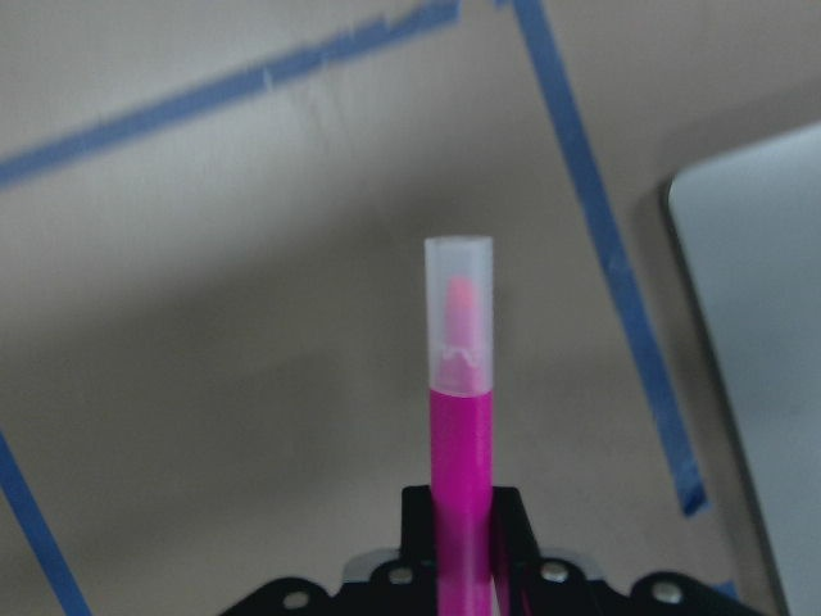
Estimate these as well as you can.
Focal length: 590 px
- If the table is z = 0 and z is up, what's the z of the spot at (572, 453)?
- 0 millimeters
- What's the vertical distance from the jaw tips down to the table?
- 61 millimeters
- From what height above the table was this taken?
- 213 millimeters
